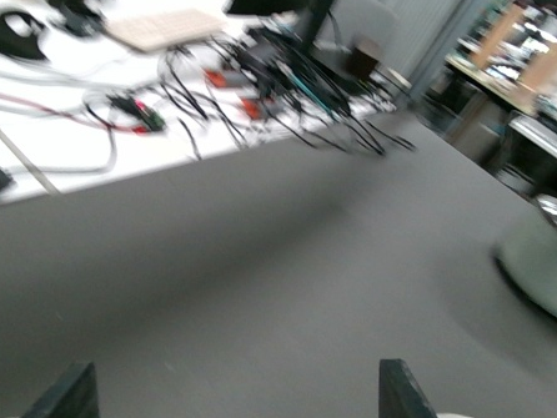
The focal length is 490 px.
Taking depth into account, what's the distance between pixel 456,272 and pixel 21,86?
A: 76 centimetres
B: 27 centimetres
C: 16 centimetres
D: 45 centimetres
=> A
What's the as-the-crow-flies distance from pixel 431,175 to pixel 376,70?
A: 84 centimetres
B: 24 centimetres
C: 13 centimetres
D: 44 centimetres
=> D
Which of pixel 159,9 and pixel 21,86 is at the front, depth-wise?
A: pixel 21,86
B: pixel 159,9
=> A
